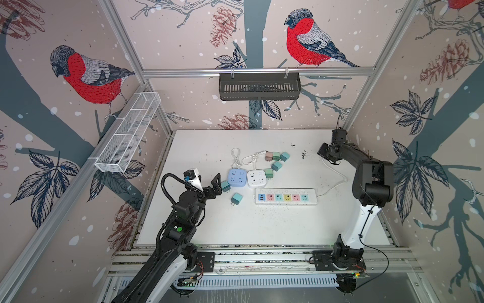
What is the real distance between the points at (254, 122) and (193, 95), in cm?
42.0
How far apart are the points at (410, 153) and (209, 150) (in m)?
0.972
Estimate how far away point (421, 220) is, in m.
0.713
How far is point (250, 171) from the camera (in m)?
1.000
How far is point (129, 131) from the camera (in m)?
0.805
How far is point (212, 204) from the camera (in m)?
0.880
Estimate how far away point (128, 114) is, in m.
0.812
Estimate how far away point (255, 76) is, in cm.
93.9
